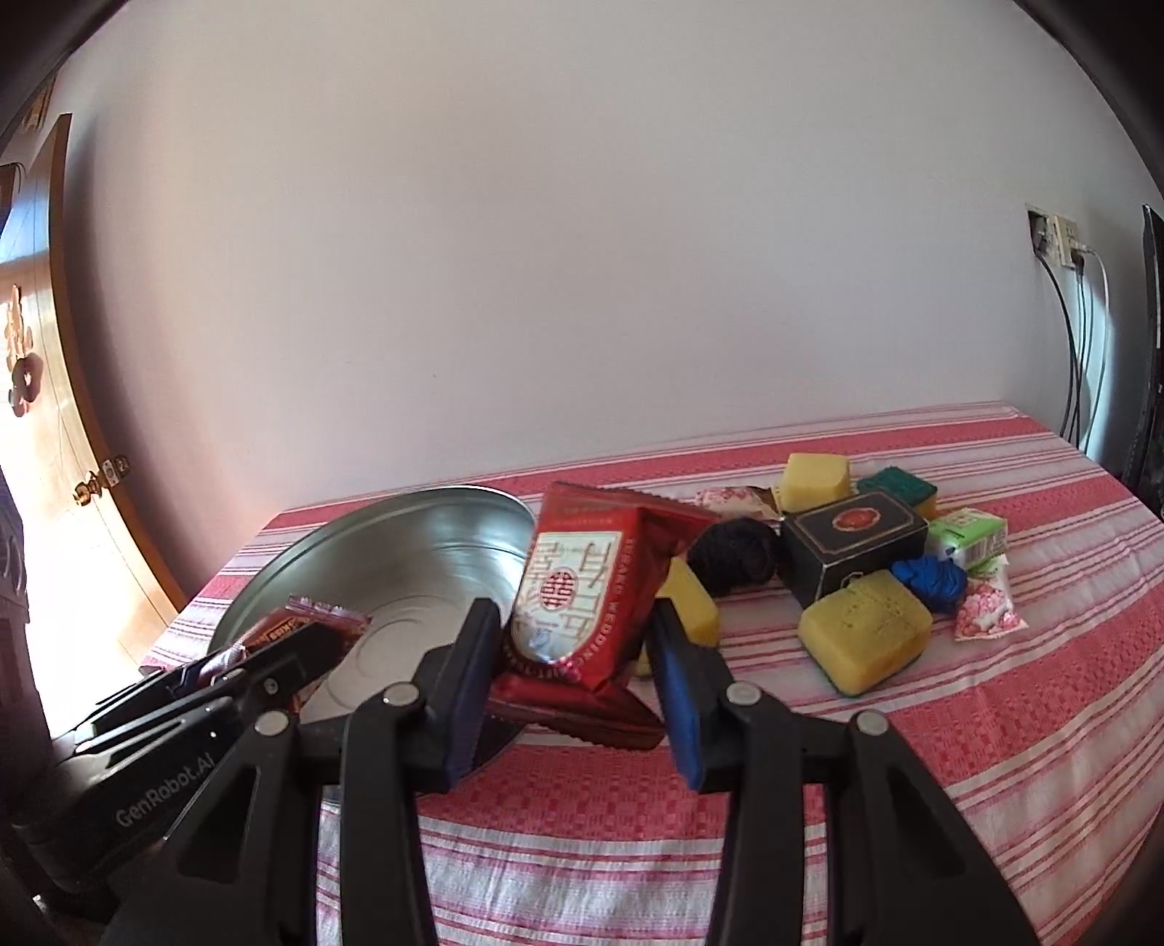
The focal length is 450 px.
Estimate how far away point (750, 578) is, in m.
0.253
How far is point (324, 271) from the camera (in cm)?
45.3
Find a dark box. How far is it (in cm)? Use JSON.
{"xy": [834, 543], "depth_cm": 21.8}
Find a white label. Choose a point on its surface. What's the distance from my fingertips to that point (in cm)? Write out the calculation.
Where the fingertips would meet: pixel (572, 621), depth ≈ 12.9 cm
White label: pixel (572, 566), depth ≈ 10.8 cm
Ahead = object depth - fingertip depth = 10.8 - 12.9 = -2.1 cm
Right of the fingertips ≈ 0.0 cm
Down from the fingertips ≈ -2.0 cm
Distance = √(ahead² + right² + down²) = √((-2.1)² + 0.0² + (-2.0)²) = 2.9 cm
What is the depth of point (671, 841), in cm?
14.2
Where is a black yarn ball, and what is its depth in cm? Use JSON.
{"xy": [737, 553], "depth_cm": 25.8}
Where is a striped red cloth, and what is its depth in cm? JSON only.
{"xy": [535, 878], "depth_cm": 13.7}
